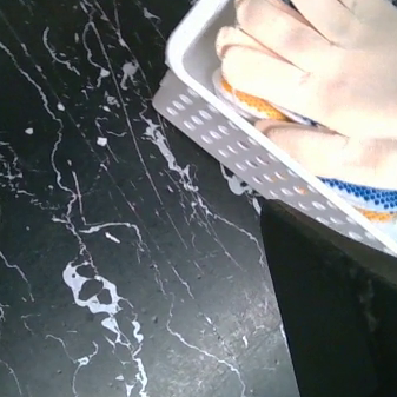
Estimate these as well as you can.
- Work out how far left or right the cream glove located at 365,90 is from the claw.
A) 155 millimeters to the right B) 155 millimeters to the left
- A
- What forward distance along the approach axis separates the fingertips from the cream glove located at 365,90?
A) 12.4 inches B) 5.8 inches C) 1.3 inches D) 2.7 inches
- B
